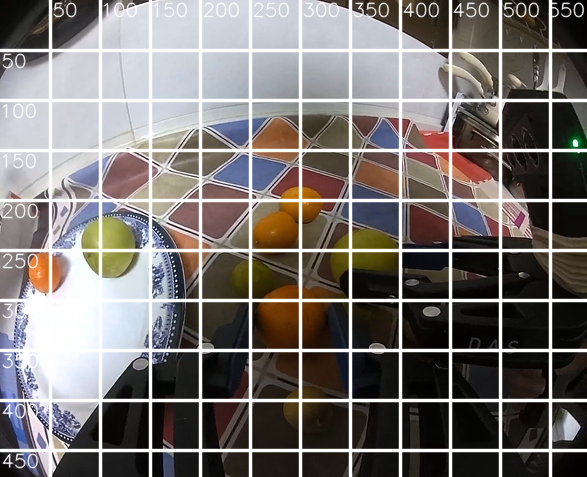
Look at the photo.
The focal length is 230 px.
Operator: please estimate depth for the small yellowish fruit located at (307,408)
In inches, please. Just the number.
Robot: 3.6
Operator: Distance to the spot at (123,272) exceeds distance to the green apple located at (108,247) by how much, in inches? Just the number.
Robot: 0.9
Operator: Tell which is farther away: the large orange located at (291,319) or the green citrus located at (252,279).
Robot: green citrus
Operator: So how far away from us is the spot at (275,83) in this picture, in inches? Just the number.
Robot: 10.4
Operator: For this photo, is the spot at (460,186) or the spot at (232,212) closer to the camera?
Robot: spot at (232,212)
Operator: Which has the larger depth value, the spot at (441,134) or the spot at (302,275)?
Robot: spot at (441,134)
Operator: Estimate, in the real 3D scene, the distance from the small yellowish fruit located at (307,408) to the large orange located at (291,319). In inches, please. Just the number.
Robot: 1.9
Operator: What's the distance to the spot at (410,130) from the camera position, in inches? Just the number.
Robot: 15.2
